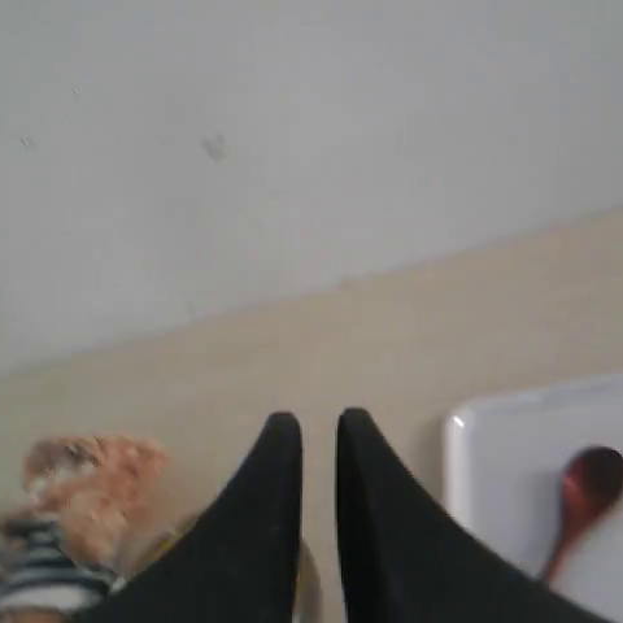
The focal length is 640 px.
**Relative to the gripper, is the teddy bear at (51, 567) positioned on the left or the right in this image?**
left

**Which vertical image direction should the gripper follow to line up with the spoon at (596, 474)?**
down

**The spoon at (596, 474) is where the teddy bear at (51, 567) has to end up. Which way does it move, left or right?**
right

